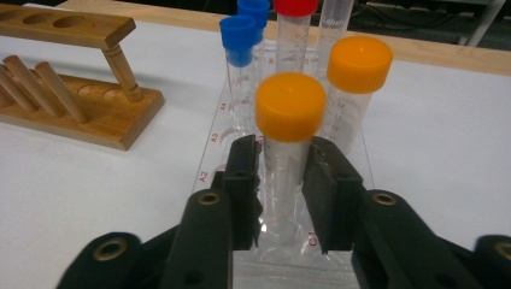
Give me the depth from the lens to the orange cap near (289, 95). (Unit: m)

Looks like 0.063 meters.

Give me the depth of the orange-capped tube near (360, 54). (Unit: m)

Looks like 0.087 meters.

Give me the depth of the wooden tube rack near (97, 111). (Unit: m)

Looks like 0.237 meters.

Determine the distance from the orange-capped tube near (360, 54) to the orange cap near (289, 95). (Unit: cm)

approx 4.1 centimeters

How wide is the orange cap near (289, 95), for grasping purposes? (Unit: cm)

I'd say 1.7 centimeters.

